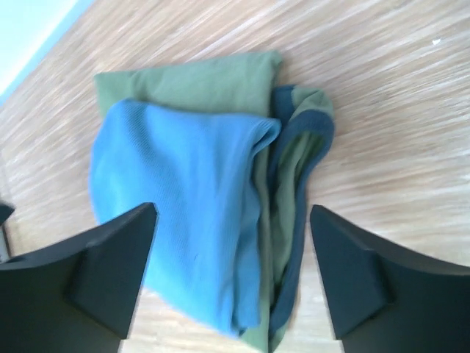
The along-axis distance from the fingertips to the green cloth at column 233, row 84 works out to 11cm.
